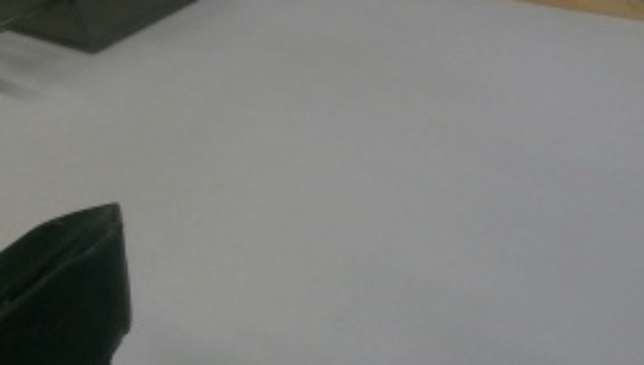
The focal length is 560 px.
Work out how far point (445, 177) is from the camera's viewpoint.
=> Approximately 24.5 cm.
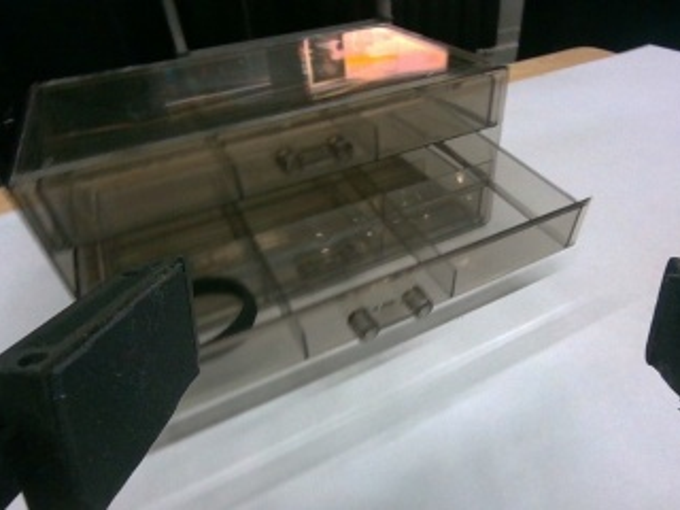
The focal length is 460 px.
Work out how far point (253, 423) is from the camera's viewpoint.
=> Approximately 20.5 cm.
